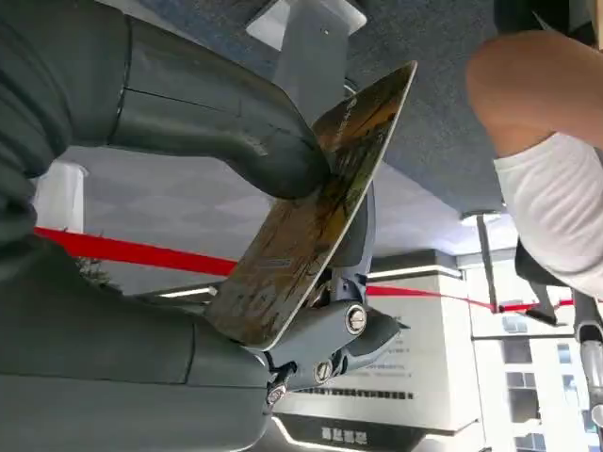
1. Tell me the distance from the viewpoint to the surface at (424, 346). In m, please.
It's roughly 4.530 metres from the lens.
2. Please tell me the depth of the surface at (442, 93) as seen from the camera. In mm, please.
Looks like 1825 millimetres.
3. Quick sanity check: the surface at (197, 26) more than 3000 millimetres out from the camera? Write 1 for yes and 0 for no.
0
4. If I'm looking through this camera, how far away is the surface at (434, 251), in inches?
About 192.9 inches from the camera.
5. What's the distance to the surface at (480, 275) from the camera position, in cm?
Roughly 503.5 centimetres from the viewpoint.
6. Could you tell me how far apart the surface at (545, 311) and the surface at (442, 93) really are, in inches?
Looks like 71.9 inches.
